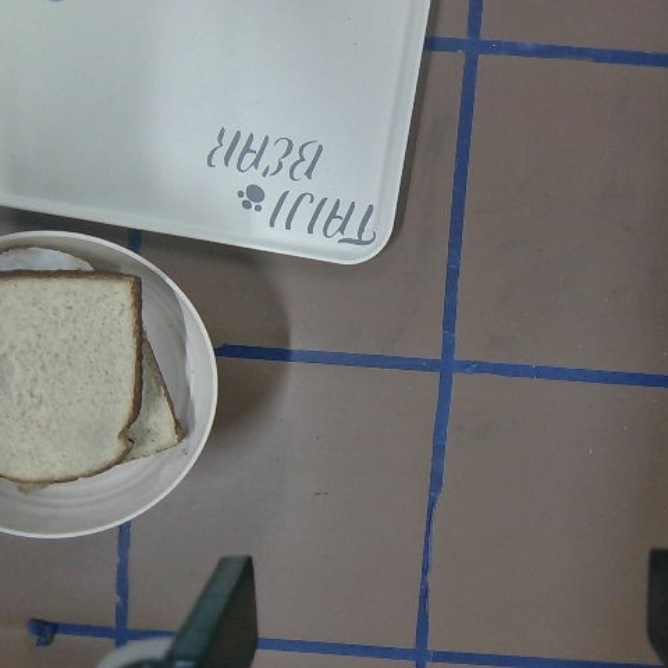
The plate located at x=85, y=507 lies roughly 42.0 cm from the fingertips.
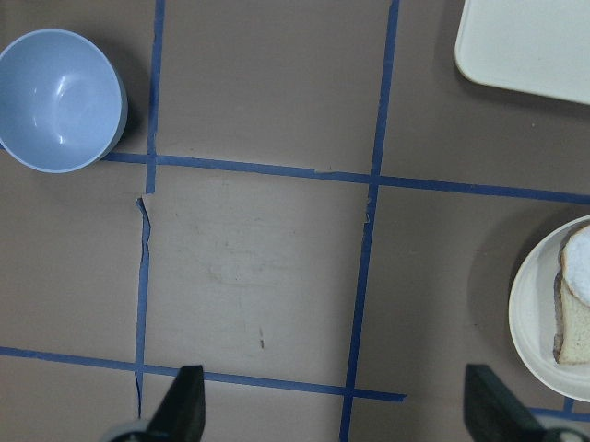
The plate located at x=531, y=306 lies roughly 37.6 cm from the fingertips.
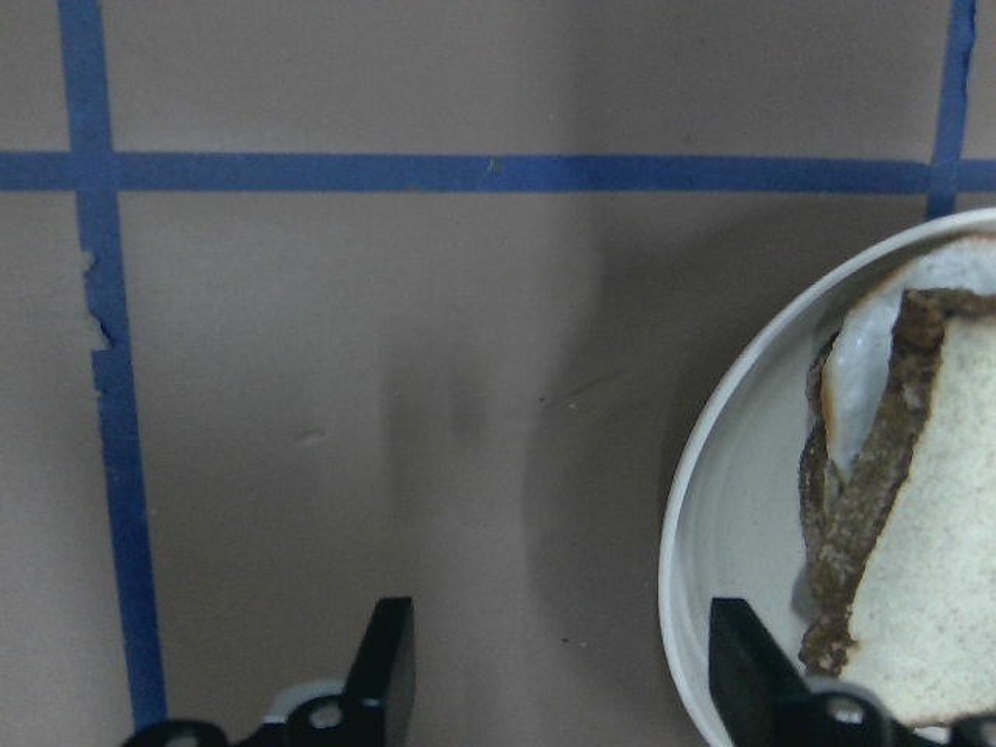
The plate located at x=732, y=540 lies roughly 8.7 cm from the fingertips.
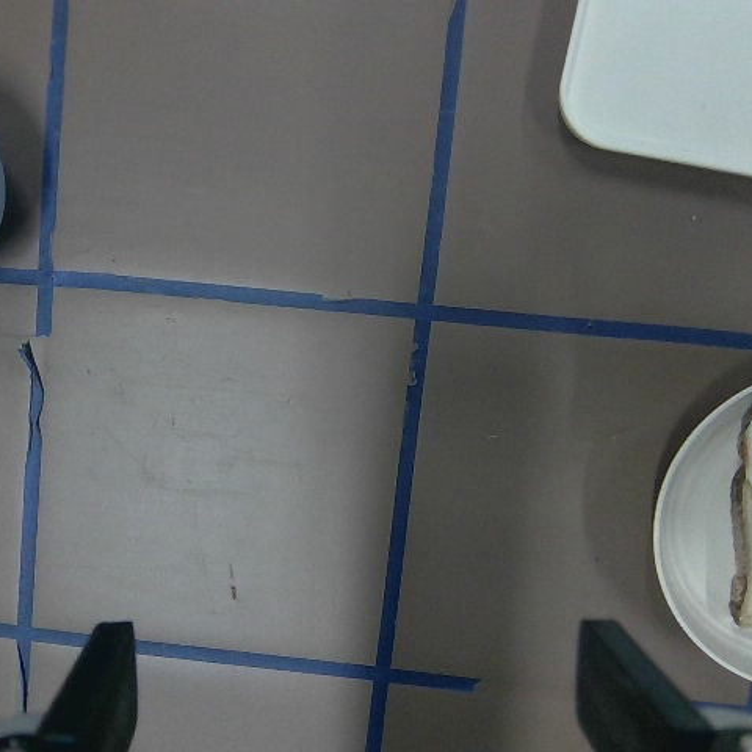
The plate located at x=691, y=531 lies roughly 37.6 cm from the fingertips.
